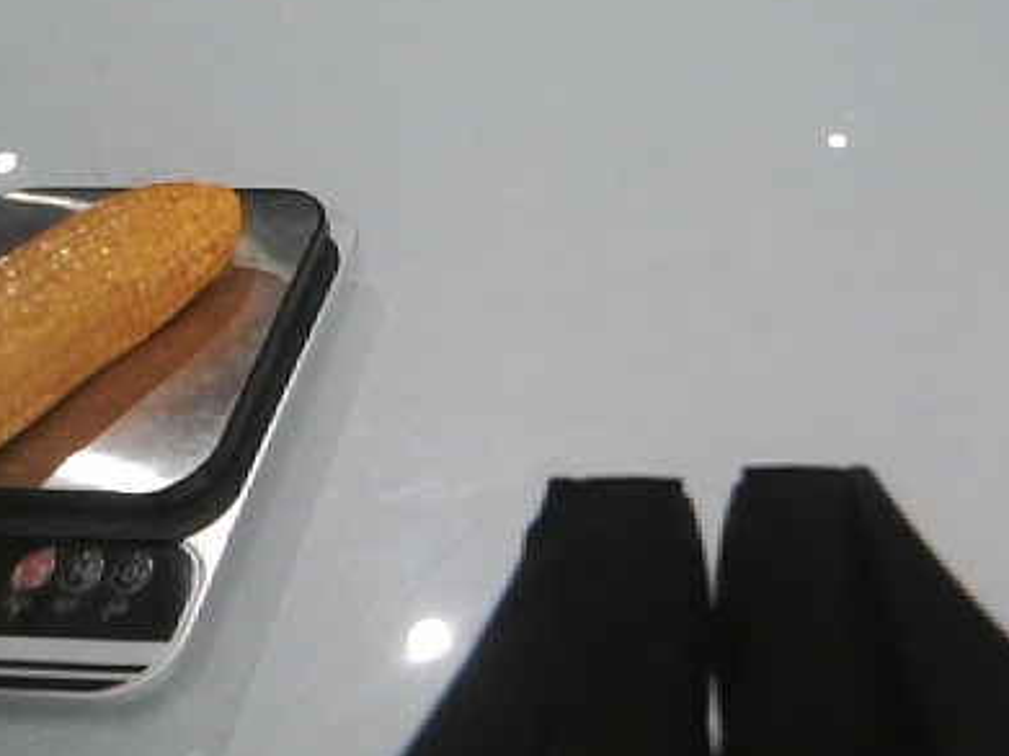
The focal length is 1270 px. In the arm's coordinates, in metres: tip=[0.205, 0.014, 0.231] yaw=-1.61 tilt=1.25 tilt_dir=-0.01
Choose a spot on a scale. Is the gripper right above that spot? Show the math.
Scale: pixel (55, 571)
Where the gripper would land: (714, 568)
Gap right in the image ≈ -0.200 m
Gap up in the image ≈ 0.149 m
Image right, in the arm's axes = (cos(yaw), sin(yaw)) = (cos(-1.61), sin(-1.61)) = (-0.039, -0.999)
Image up, in the arm's axes = (-sin(yaw), cos(yaw)) = (0.999, -0.039)
Move = gap right × image right + gap up × image up = -0.200 × (-0.039, -0.999) + 0.149 × (0.999, -0.039) = (0.157, 0.194) m
New position = tip + move = (0.205, 0.014) + (0.157, 0.194) = (0.362, 0.208) m
Length of the move = √(0.157² + 0.194²) = 0.250 m
Lined up (within 0.02 m)? 0.250 ≥ 0.02, so no
